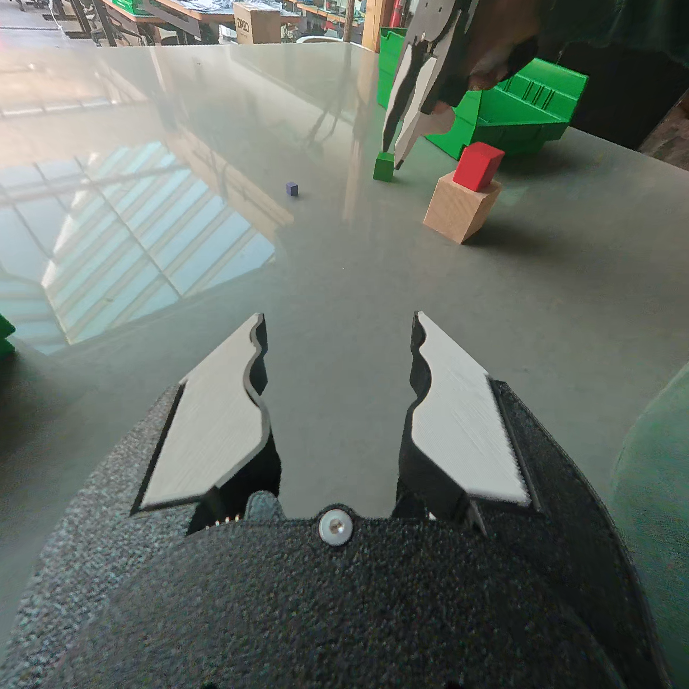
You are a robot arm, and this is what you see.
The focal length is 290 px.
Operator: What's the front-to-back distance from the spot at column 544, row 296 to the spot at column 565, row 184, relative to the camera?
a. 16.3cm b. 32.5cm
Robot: a
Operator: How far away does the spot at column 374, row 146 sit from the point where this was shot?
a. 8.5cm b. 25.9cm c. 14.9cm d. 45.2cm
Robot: d
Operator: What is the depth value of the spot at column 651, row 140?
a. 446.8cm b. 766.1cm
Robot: a
